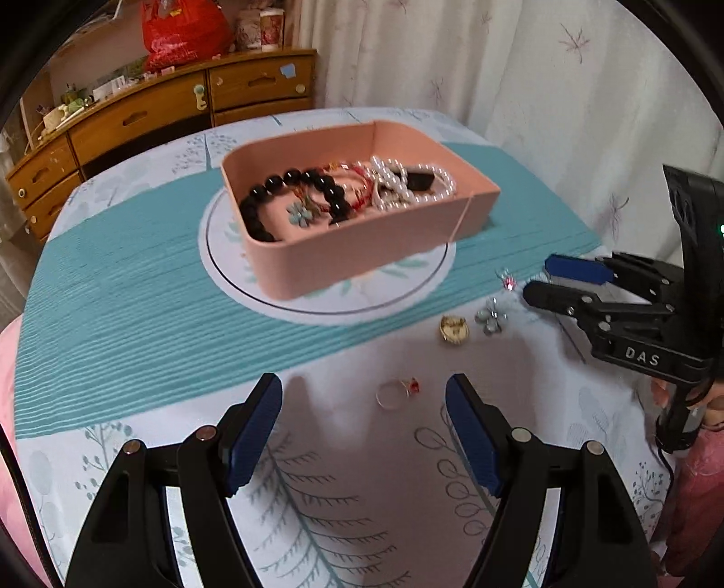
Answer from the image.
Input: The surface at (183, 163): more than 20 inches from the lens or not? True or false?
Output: false
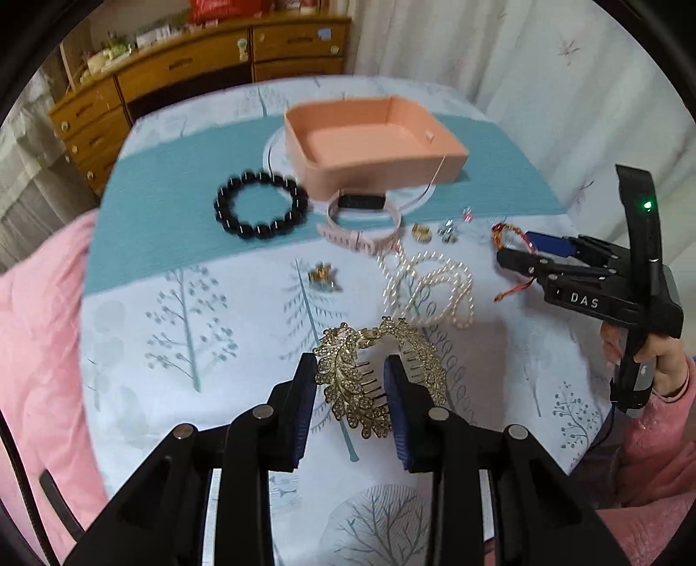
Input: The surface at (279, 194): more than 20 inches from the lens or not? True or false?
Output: false
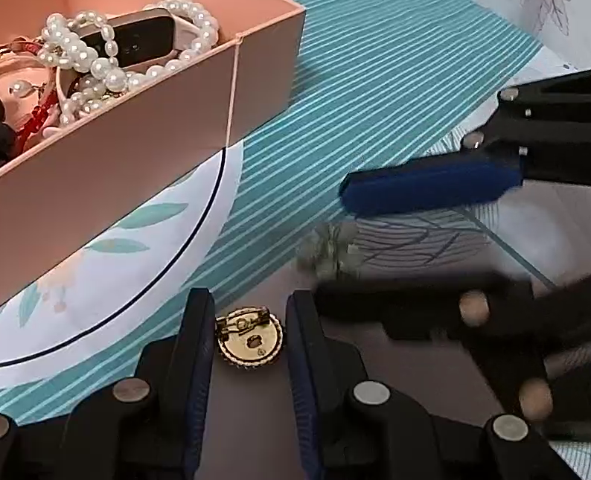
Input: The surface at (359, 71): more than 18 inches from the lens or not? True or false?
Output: false
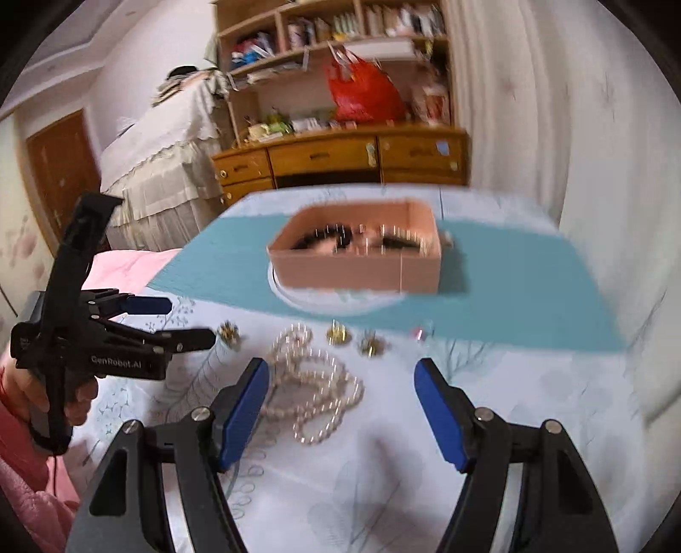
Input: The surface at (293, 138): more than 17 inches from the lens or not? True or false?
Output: true
